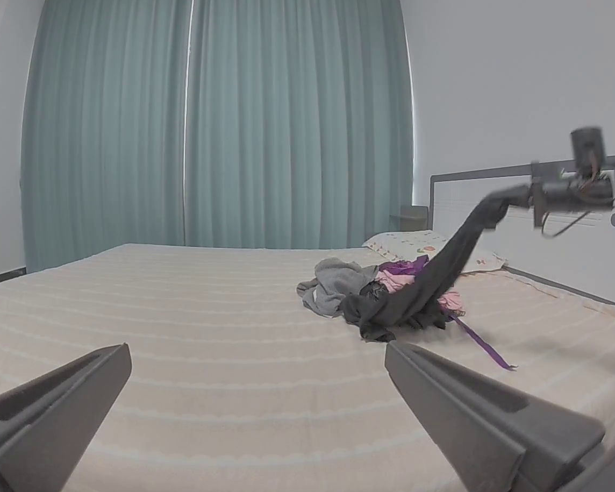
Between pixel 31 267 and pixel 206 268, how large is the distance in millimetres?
2155

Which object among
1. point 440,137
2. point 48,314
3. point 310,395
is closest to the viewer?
point 310,395

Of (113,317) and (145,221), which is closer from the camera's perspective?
(113,317)

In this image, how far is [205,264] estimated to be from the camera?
3.925 feet

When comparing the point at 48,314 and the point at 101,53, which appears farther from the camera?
the point at 101,53

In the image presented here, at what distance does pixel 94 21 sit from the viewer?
4.762ft

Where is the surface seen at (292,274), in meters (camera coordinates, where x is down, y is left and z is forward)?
(0.115, 0.060, 1.125)

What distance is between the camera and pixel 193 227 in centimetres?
190.6

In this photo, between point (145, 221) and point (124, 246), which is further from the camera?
point (145, 221)

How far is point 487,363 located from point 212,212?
1815mm

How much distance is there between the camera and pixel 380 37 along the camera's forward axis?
180.9cm

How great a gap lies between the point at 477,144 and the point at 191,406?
158.4 cm

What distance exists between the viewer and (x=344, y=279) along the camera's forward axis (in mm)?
804

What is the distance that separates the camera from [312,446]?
327 mm

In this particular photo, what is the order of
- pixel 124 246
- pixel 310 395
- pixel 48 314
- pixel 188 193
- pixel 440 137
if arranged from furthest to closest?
pixel 188 193 > pixel 440 137 > pixel 124 246 > pixel 48 314 > pixel 310 395

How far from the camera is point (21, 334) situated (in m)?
0.411

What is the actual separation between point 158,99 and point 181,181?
0.666 metres

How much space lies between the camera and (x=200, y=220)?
190.2cm

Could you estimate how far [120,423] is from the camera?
0.299m

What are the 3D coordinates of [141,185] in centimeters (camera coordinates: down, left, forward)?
(-43.9, 122.8, 180.3)

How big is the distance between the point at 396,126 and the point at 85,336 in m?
2.180

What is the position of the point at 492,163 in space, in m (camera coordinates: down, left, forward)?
(-0.367, -0.896, 1.195)

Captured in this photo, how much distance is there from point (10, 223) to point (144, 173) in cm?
139.4
